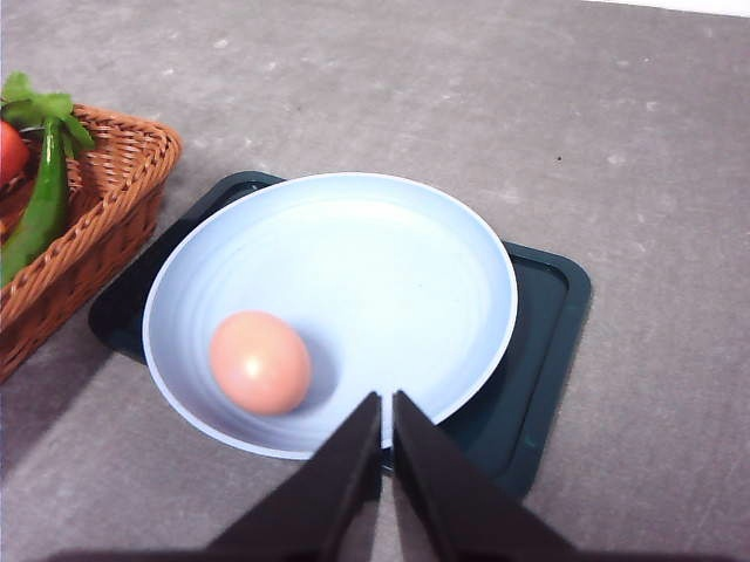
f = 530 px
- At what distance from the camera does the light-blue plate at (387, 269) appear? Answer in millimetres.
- around 323 mm
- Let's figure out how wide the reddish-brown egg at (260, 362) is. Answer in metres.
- around 0.055 m
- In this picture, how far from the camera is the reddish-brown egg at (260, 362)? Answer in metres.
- around 0.241 m
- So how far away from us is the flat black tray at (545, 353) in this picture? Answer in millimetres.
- around 283 mm
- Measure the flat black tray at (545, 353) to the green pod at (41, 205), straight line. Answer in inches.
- around 12.3 in
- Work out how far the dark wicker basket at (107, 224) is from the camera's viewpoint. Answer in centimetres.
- around 29.0 cm
